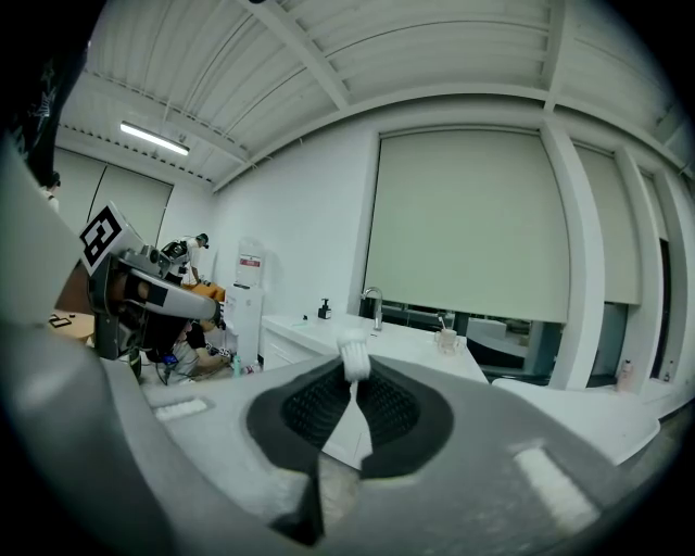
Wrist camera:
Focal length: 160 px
Is pixel (413, 331) at less than 0.4 m from the camera? -> No
Which is closest to the camera between pixel (288, 199) and pixel (346, 175)? -> Pixel (346, 175)
depth from camera for pixel (368, 175) -> 1.27 m
please estimate depth for pixel (424, 165) -> 1.18 m
Please report the distance between the lens and pixel (477, 151). -> 0.97 m
How far does pixel (239, 238) lie from the point of view of this shot? -> 2.13 m
Distance, pixel (413, 331) to pixel (368, 175)? -> 1.26 m
